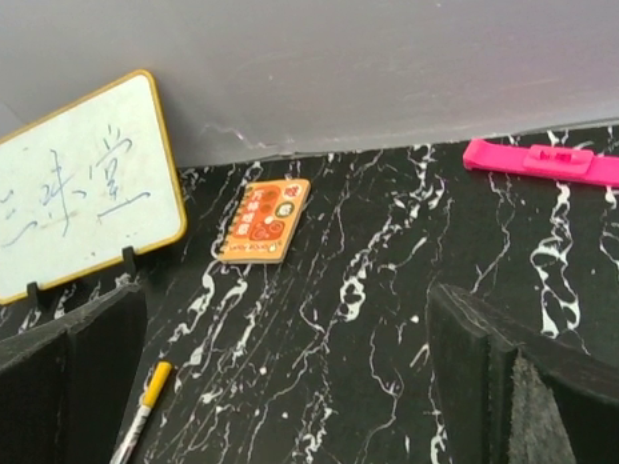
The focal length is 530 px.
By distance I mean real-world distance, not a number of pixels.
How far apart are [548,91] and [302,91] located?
24.3 cm

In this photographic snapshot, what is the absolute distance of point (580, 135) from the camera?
44.2 cm

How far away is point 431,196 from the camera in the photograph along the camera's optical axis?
479 mm

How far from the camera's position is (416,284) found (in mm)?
427

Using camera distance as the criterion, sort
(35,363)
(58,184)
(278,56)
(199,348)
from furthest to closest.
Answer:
(58,184) > (278,56) > (199,348) > (35,363)

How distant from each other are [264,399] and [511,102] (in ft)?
1.121

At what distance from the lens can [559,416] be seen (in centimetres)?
7.3

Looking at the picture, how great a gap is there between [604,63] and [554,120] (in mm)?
63

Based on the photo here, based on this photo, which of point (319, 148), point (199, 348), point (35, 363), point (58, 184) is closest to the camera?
point (35, 363)

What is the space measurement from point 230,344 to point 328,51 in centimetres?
29.4

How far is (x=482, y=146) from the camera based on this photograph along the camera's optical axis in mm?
469

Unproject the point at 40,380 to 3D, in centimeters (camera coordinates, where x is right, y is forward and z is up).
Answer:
(-4.4, 8.5, -2.4)

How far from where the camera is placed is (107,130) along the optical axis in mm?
626

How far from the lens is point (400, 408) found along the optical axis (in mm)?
368

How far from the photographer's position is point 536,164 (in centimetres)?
43.1

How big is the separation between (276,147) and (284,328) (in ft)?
0.853

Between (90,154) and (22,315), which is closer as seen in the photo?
(90,154)

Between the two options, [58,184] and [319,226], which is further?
[58,184]

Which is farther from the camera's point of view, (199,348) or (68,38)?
(68,38)

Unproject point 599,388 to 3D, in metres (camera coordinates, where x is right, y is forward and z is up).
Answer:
(0.041, 0.073, -0.022)

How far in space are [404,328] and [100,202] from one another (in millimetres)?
399

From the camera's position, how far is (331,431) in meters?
0.382

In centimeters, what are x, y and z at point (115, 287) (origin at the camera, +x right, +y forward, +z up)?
(-22.8, 61.7, -6.5)
